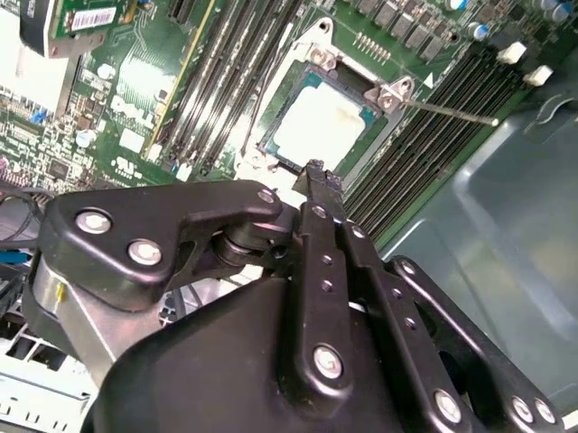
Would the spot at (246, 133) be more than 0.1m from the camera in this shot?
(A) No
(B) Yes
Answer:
(B) Yes
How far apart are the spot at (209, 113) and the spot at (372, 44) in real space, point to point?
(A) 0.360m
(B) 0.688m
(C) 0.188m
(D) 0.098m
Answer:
(D) 0.098m
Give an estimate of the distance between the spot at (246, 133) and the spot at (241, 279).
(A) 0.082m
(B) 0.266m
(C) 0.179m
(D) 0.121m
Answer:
(D) 0.121m
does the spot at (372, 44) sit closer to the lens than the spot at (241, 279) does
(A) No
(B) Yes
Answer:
(B) Yes
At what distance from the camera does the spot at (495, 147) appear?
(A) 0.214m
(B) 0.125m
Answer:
(A) 0.214m
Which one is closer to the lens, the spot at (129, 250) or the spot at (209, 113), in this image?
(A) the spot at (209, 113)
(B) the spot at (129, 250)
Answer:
(B) the spot at (129, 250)
